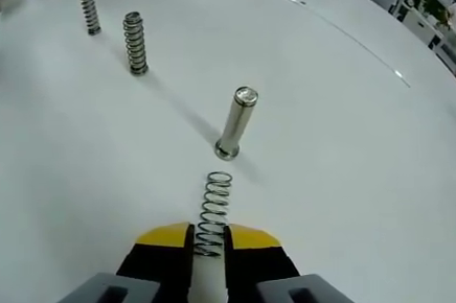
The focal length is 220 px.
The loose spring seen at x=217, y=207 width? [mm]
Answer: 17
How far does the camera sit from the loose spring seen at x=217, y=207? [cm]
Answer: 13.4
